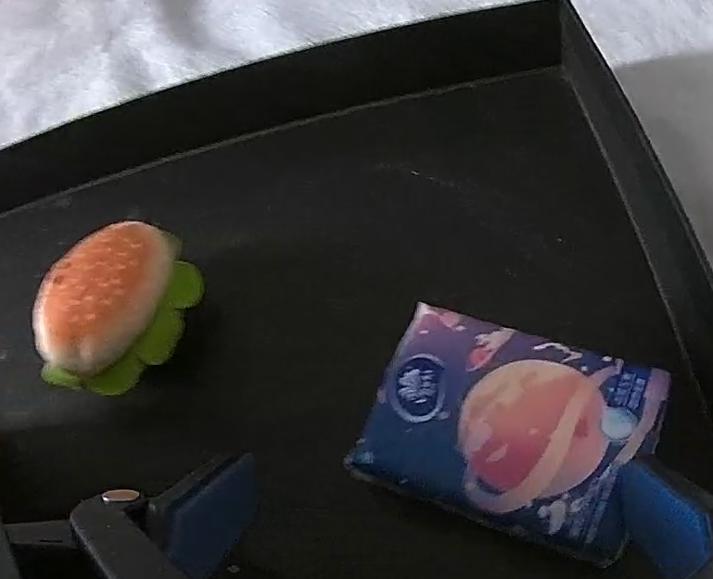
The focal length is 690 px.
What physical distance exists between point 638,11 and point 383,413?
0.211 meters

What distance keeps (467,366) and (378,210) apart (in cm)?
7.6

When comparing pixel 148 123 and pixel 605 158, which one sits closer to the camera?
pixel 605 158

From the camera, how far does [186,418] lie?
19.2 cm

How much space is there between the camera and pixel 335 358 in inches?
7.55

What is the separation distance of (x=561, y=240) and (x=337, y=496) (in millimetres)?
98

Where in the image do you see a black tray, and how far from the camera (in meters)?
(659, 201), 0.172 meters

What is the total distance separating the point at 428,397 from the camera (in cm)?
16.0

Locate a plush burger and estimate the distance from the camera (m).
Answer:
[108,314], 0.188 m

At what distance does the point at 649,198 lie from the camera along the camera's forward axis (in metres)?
0.178

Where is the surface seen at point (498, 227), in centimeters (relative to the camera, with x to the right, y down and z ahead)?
(4.3, -1.9, 20.6)

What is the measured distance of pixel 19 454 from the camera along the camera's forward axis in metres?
0.199

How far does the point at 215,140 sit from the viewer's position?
259mm

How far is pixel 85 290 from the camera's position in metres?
0.194

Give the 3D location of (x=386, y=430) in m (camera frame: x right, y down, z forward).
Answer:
(0.007, 0.033, 0.159)

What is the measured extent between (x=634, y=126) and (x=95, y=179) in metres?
0.206

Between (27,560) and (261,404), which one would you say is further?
(261,404)

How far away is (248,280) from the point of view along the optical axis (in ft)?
0.711

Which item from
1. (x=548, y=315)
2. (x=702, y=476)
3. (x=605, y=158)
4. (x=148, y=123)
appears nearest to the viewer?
(x=702, y=476)
